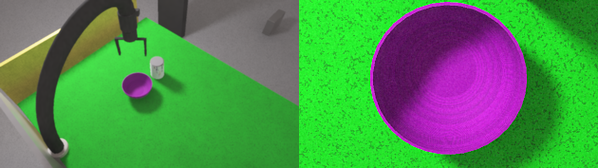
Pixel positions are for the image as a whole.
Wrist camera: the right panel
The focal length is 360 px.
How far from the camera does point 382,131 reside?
439 millimetres

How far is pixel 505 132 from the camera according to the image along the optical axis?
439 mm

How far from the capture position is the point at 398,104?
1.317 ft

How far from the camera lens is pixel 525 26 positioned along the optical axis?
1.336 ft

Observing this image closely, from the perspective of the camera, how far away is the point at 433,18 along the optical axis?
0.38 meters

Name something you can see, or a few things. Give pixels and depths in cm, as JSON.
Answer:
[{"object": "bowl", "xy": [448, 78], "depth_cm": 41.8}]

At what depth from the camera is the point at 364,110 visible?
43.3 centimetres

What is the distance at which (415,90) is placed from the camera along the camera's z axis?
418 millimetres

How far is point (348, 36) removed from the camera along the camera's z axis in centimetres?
41.1
